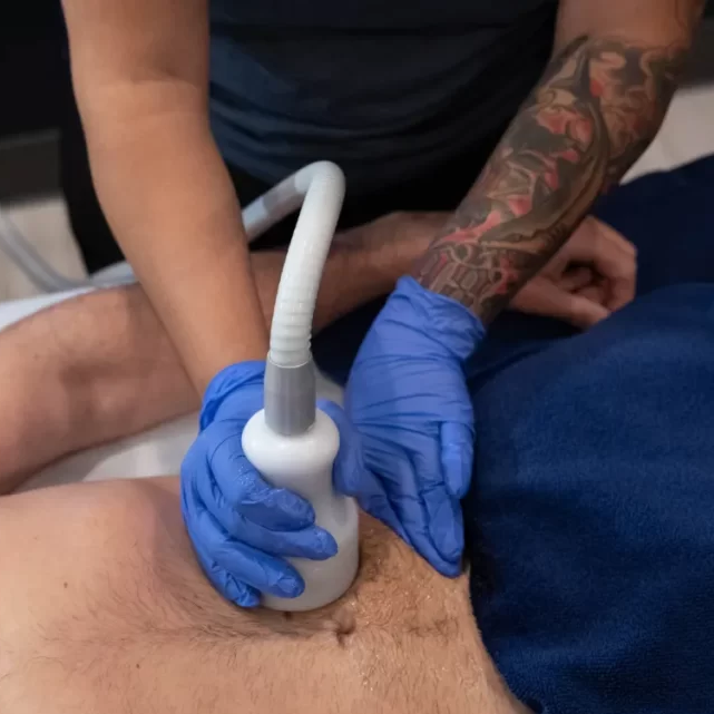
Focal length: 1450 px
From the camera, the point at (614, 267) is more distant than the white handheld applicator at (293, 383) by 420 millimeters.
The range from the camera to the blue nitrile glove at (418, 419) is 1036 millimeters.
The estimated depth of the point at (392, 641) from the camera is 954 millimeters.
The range from the camera to the point at (252, 148) is 1278 millimeters.
Looking through the camera, the point at (414, 316) is about 1096 millimeters away.
